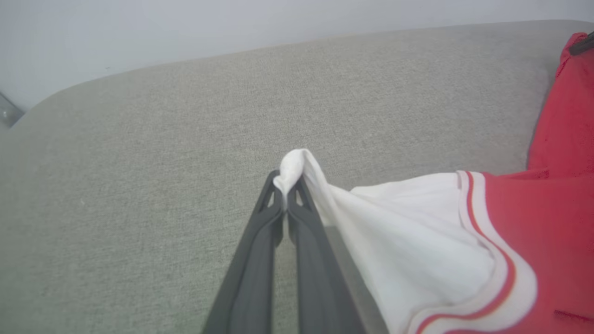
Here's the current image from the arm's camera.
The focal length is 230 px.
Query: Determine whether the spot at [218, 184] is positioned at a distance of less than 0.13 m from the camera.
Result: No
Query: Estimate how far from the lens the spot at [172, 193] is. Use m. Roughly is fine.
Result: 0.18 m
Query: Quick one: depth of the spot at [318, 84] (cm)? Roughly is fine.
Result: 27 cm
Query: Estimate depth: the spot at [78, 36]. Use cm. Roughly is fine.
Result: 46 cm
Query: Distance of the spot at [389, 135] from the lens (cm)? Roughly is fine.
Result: 21 cm
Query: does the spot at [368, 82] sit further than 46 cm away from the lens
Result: No
